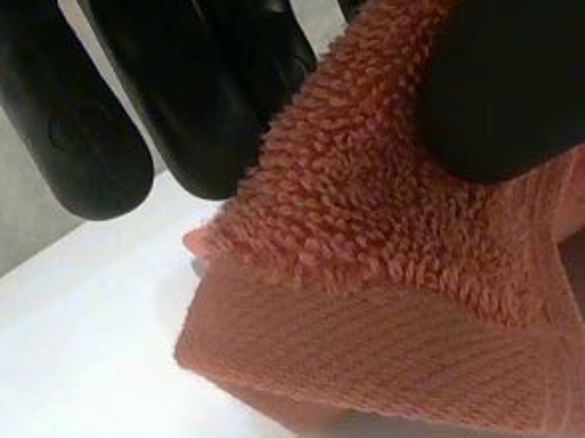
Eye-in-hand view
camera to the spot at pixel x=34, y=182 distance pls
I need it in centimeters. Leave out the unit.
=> 66.0
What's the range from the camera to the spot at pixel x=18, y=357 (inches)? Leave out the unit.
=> 18.6
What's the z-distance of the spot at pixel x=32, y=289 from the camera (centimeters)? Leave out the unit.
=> 58.4
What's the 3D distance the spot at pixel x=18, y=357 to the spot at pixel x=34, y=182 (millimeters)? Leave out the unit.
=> 226
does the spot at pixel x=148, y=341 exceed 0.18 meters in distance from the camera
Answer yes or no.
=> yes
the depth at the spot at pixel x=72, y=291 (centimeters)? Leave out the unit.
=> 52.2
